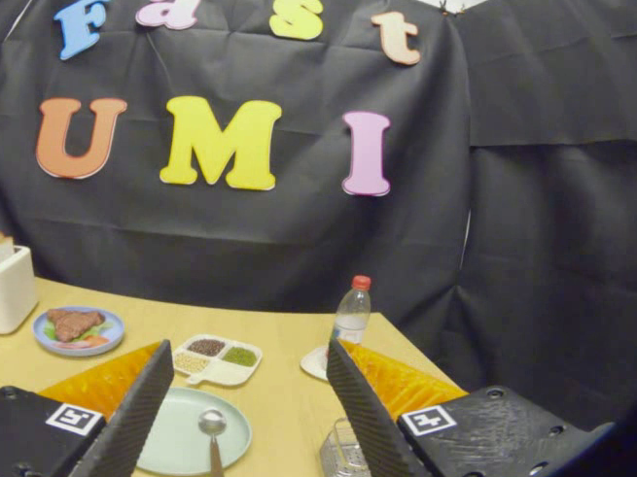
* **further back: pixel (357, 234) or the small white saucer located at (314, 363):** pixel (357, 234)
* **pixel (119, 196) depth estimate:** 0.791 metres
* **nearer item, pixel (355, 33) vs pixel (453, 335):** pixel (355, 33)
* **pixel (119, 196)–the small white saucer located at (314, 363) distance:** 0.756 metres
